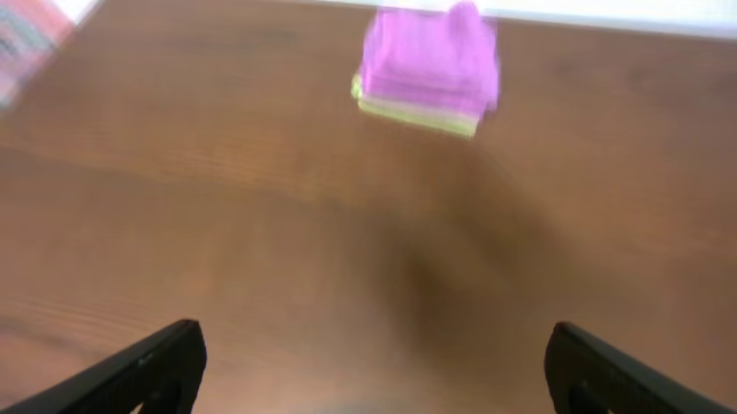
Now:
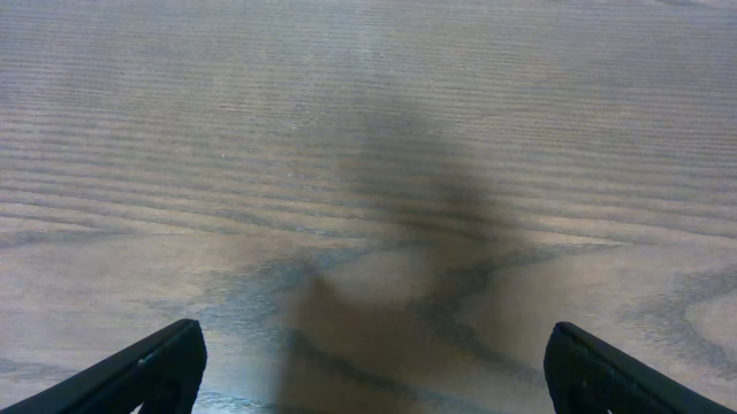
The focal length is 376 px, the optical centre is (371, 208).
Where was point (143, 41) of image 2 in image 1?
[264, 236]
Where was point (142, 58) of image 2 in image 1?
[262, 248]
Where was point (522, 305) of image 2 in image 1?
out of view
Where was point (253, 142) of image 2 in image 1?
[323, 321]
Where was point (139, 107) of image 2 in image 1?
[259, 285]
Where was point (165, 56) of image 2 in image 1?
[276, 249]
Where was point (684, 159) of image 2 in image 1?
hidden
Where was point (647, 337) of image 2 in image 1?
out of view
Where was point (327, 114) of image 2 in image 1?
[369, 307]
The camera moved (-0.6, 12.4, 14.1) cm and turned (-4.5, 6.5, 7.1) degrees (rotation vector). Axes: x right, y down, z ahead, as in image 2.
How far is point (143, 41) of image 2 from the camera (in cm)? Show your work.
Same point in image 1: (264, 236)
Lens distortion: small
Corrected for the turn = (264, 236) rotated by (4.5, -6.5, -7.1) degrees = (219, 223)
Parallax in y = 223 - 41 = 182 px
Pixels from centre = 223 - 208 = 15 px
Depth = (focal length * move down - pixels from centre * move ahead) / parallax = (376 * 12.4 - 15 * 14.1) / 182 = (4662.4 - 211.5) / 182 = 4450.9 / 182 = 24.5 cm
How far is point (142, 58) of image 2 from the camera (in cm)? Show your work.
Same point in image 1: (262, 248)
Lens distortion: small
Corrected for the turn = (262, 248) rotated by (4.5, -6.5, -7.1) degrees = (219, 236)
Parallax in y = 236 - 58 = 178 px
Pixels from centre = 236 - 208 = 28 px
Depth = (focal length * move down - pixels from centre * move ahead) / parallax = (376 * 12.4 - 28 * 14.1) / 178 = (4662.4 - 394.8) / 178 = 4267.6 / 178 = 24.0 cm
